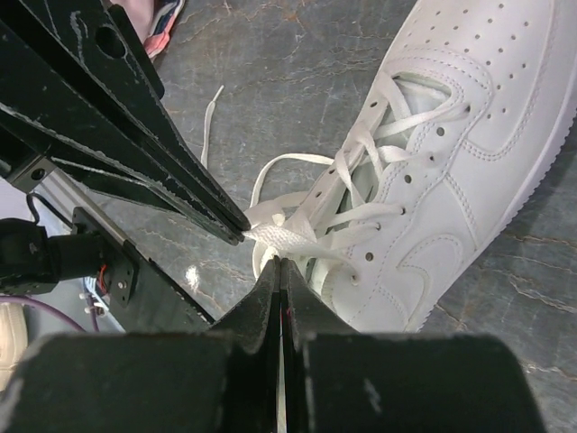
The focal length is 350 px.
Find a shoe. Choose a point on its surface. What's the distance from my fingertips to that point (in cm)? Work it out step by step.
Where the fingertips would meet: at (282, 266), depth ≈ 14.9 cm
Shoe: at (460, 130), depth ≈ 15.6 cm
Ahead = object depth - fingertip depth = 15.6 - 14.9 = 0.7 cm
Right of the fingertips ≈ 7.9 cm
Down from the fingertips ≈ -6.0 cm
Straight-line distance = √(ahead² + right² + down²) = √(0.7² + 7.9² + (-6.0)²) = 9.9 cm
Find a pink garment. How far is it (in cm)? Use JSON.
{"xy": [137, 13], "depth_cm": 37.5}
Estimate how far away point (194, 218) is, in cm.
13.8
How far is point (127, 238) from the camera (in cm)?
47.8
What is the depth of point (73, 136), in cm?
10.7
